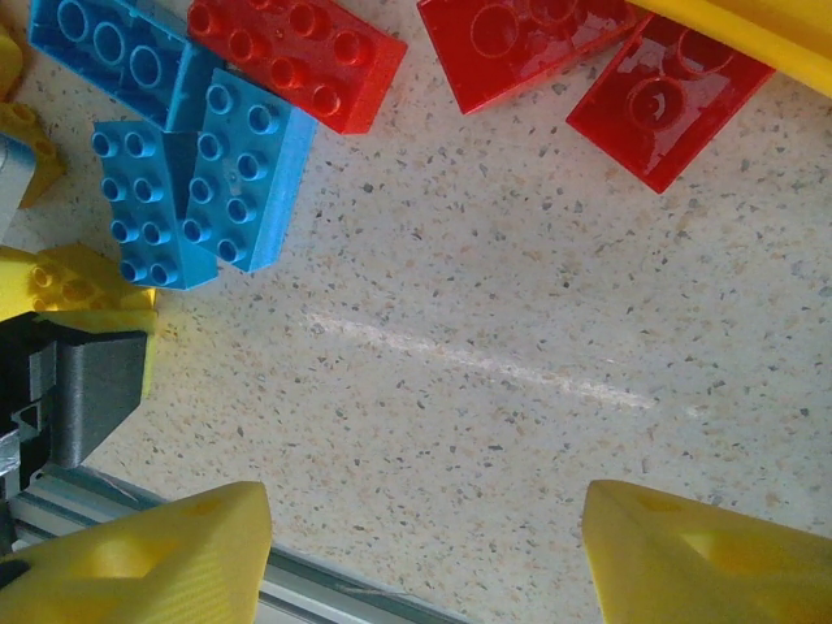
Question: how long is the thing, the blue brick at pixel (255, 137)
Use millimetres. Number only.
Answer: 59

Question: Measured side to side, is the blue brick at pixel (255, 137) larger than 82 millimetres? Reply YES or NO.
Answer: NO

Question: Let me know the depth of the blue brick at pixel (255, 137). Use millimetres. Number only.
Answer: 168

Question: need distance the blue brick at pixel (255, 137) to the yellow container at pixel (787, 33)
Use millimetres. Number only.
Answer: 145

